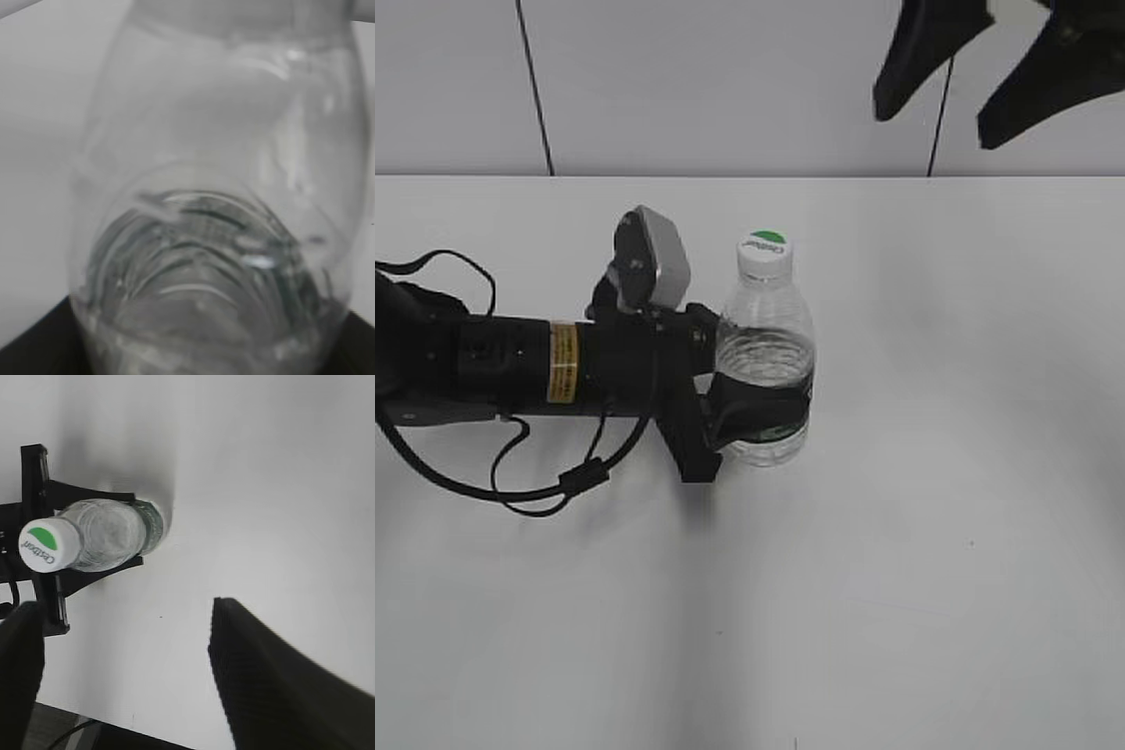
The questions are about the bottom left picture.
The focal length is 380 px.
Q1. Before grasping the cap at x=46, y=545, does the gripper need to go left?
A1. Yes

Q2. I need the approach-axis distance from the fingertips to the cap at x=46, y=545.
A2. Approx. 10.0 centimeters

